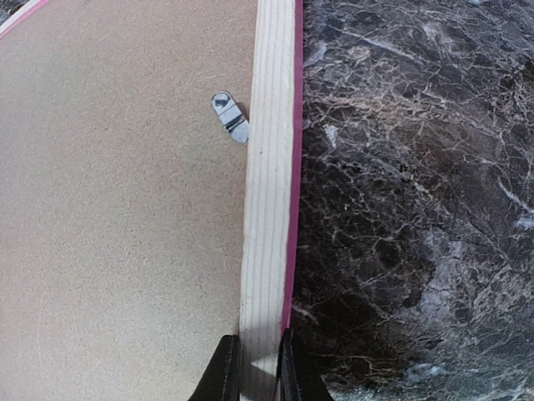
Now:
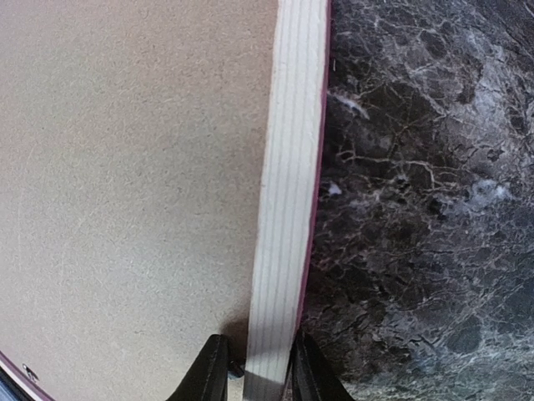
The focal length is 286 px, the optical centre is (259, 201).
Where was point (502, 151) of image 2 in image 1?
[441, 340]
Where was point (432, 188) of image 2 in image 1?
[370, 373]
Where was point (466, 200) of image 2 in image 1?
[400, 379]
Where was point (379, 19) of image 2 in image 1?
[337, 230]
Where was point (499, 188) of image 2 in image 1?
[433, 367]
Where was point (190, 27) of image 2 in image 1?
[166, 228]
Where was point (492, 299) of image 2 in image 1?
out of view
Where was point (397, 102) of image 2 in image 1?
[345, 311]
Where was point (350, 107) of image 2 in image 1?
[303, 315]
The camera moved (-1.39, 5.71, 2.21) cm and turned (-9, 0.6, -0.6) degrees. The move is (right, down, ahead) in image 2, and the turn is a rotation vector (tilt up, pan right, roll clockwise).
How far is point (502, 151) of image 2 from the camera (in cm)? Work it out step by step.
Same point in image 1: (441, 340)
Lens distortion: too large to triangulate
Depth ≈ 7.2 cm
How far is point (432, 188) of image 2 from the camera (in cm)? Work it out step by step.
Same point in image 1: (370, 373)
Lens distortion: too large to triangulate
Depth ≈ 8.1 cm
